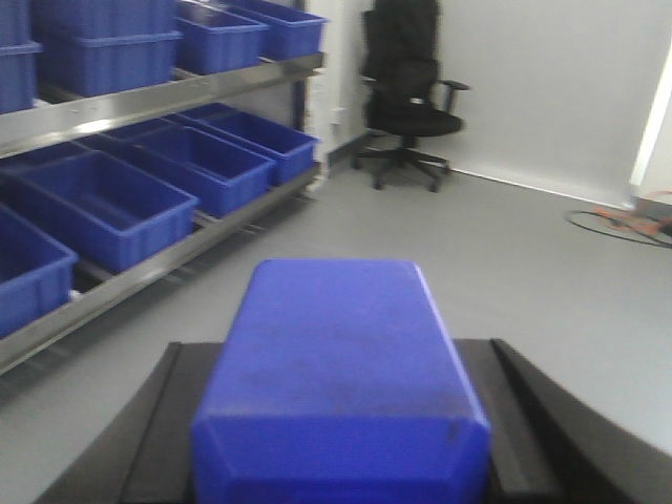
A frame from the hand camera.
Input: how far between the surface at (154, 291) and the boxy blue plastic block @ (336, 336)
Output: ~1.94 m.
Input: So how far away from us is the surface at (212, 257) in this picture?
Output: ~2.16 m.
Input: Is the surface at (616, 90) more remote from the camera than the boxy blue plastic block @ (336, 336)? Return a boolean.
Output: True
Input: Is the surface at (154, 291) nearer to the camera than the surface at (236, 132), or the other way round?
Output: The surface at (154, 291).
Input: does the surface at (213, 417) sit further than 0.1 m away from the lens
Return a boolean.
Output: False
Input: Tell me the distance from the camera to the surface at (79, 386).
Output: ~1.47 m.
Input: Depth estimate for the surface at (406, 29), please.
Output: ~2.83 m.
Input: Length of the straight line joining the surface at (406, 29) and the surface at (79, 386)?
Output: ~2.32 m.
